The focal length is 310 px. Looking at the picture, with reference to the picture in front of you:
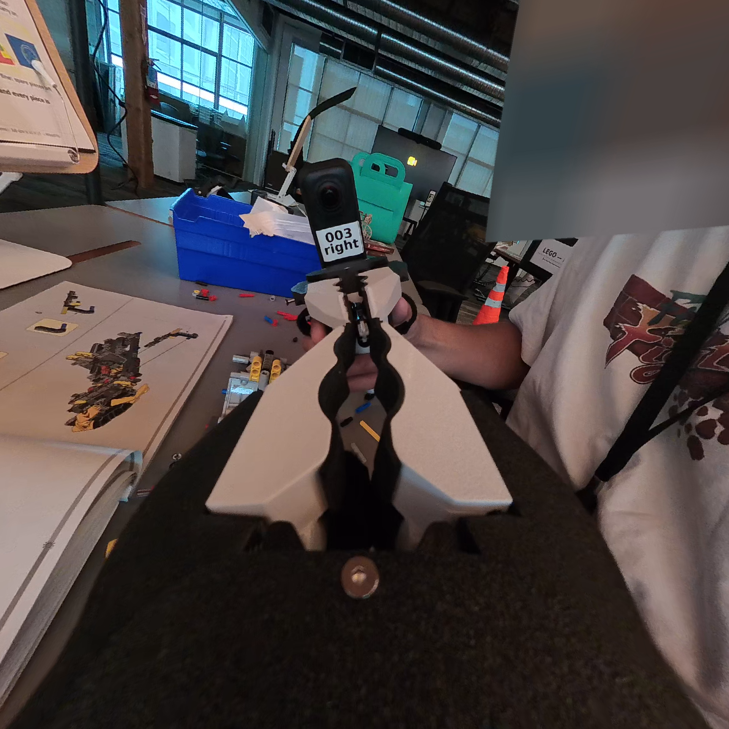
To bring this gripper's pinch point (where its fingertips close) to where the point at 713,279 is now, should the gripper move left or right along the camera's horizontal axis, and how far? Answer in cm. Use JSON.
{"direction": "right", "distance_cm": 28.0}

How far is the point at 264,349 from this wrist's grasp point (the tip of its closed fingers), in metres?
0.266

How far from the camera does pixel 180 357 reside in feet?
1.058

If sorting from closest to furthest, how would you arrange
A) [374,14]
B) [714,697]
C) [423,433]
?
[423,433], [714,697], [374,14]

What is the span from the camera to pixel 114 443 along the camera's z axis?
219mm

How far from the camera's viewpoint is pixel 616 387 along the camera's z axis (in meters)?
0.285

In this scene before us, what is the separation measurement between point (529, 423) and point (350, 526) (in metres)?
0.260

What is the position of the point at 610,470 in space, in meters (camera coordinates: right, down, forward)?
(0.216, 0.093, 0.269)

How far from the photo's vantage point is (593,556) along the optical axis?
56 mm

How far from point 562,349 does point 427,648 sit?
0.363m

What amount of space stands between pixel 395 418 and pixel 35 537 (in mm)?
184

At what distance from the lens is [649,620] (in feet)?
0.716

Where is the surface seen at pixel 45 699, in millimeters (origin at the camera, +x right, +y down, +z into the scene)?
(-42, 44, 40)

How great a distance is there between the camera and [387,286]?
0.183 metres

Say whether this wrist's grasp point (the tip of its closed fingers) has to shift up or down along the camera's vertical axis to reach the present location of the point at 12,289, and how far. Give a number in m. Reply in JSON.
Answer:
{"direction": "up", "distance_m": 0.067}

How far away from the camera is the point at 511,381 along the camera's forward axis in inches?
17.25

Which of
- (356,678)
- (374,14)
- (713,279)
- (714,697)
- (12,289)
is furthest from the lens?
(374,14)

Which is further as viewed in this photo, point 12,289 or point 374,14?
point 374,14

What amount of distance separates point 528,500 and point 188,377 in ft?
1.037

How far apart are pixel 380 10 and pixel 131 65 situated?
3.257m

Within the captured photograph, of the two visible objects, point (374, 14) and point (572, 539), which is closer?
point (572, 539)

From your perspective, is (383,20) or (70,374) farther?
(383,20)

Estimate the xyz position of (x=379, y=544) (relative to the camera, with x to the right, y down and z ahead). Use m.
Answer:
(0.011, 0.131, 0.222)

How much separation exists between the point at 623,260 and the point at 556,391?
0.148m

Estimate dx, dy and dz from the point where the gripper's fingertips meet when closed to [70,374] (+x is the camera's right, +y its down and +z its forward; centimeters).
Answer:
(-25.0, 2.3, 10.7)

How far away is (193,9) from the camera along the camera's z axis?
15.668 feet

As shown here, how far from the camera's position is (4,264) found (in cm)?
36.3
